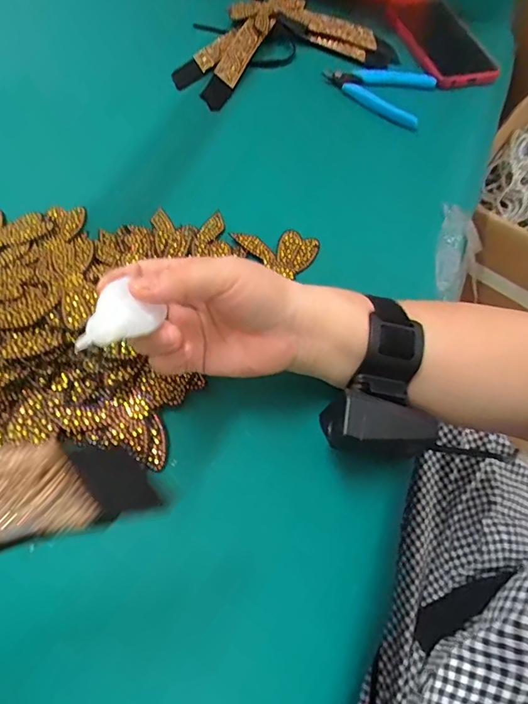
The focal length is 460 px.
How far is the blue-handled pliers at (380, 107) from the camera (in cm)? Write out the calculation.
Opposite edges: (324, 76), (417, 118)
Actual size across the view ≈ 11.0 cm
Size in the image = sqrt((417 - 324)^2 + (118 - 76)^2) = 102 px
Distance from the camera = focal length * actual size / size in the image = 460 * 11.0 / 102 = 49.6 cm
